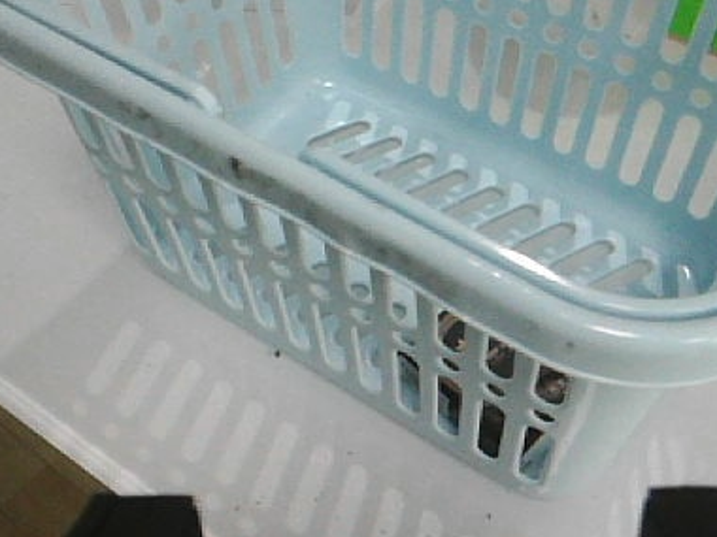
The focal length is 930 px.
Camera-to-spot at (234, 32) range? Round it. 0.48 m
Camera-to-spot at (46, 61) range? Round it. 0.30 m
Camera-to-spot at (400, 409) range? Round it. 0.40 m
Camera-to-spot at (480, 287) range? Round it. 0.24 m
